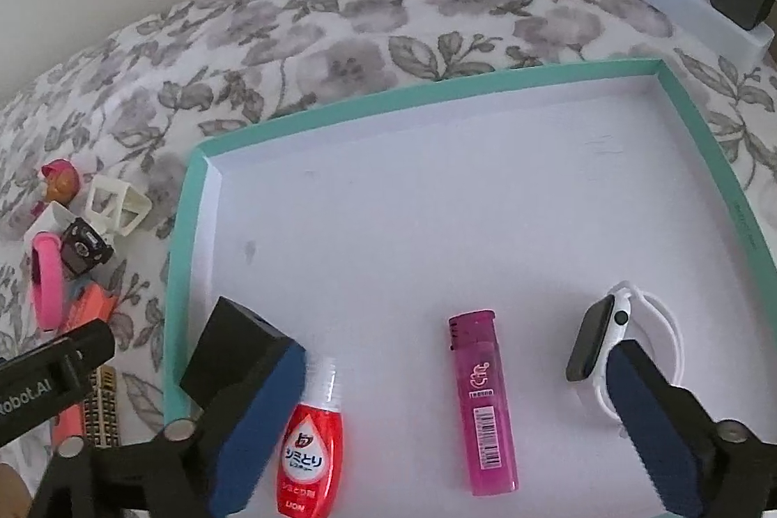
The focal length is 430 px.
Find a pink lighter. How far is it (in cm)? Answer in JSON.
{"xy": [483, 401], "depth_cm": 16.5}
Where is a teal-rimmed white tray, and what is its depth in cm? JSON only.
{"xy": [703, 137], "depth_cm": 20.5}
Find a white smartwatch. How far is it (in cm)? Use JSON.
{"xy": [590, 338], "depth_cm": 16.0}
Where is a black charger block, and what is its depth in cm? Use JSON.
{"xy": [234, 348], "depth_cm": 16.6}
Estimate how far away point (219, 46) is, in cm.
32.4
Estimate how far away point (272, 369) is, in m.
0.088
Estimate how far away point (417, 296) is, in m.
0.202
